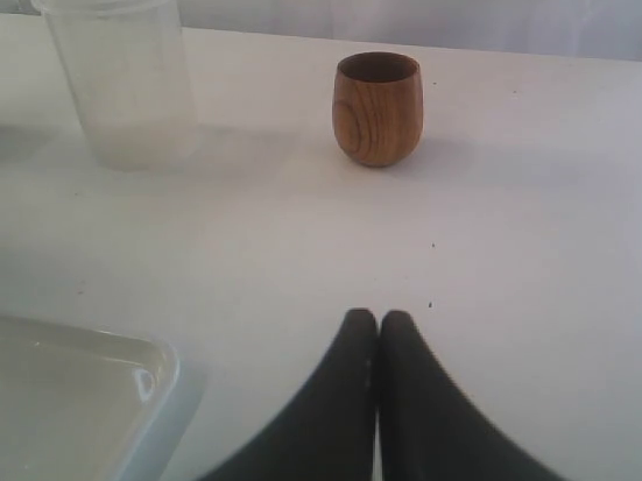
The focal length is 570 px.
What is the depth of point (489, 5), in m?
0.755
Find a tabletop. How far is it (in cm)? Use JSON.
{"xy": [583, 253], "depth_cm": 41.4}
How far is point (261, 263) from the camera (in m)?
0.408
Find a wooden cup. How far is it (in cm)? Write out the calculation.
Position in the image: (375, 111)
Edges: (378, 51), (378, 167)
Span in the image = 167 - 51 = 116 px
Actual span ≈ 10.6 cm
Depth = focal length * actual span / span in the image = 570 * 10.6 / 116 = 52.1 cm
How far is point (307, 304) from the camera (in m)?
0.374
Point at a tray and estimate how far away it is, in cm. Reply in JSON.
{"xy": [141, 362], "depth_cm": 33.1}
